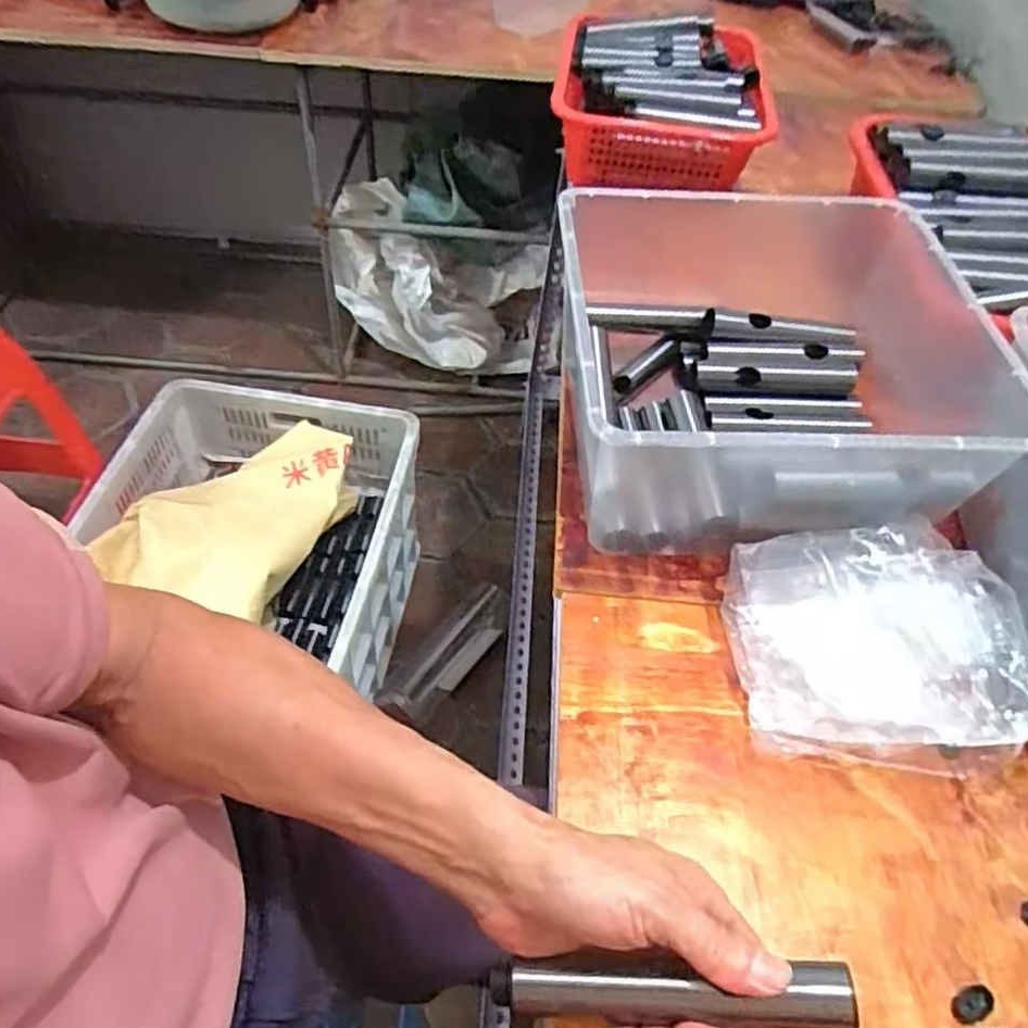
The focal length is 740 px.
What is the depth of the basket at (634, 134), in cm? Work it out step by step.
Opposite edges: (550, 107), (773, 107)
True size ~ 28.0 cm
Size in the image = 773 - 550 = 223 px
Depth = focal length * true size / size in the image = 740 * 28.0 / 223 = 92.9 cm
